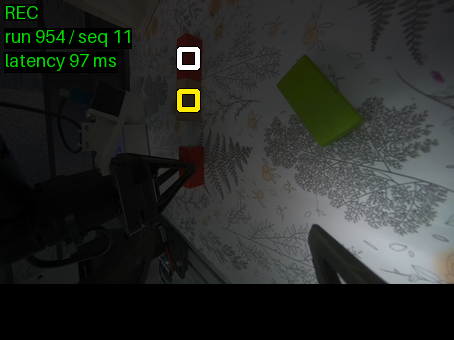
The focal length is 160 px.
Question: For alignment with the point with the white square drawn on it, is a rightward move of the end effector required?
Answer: No.

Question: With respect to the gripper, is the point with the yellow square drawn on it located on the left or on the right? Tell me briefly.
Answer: Confirmed: left.

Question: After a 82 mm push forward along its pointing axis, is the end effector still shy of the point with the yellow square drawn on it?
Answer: Yes.

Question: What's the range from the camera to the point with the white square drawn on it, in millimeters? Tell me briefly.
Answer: 239 mm from the camera.

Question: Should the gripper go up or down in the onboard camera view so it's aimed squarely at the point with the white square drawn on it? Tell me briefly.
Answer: Direction: up.

